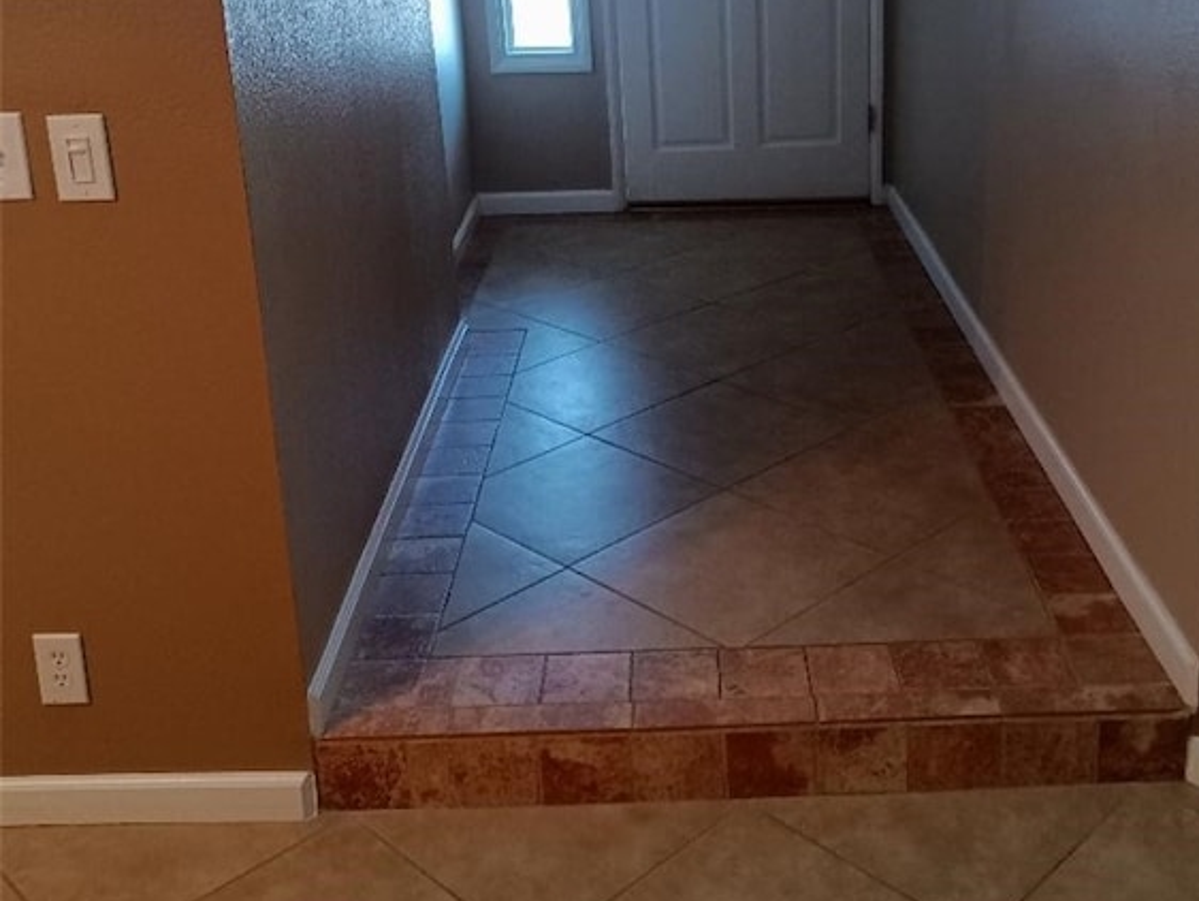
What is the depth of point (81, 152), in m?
1.887
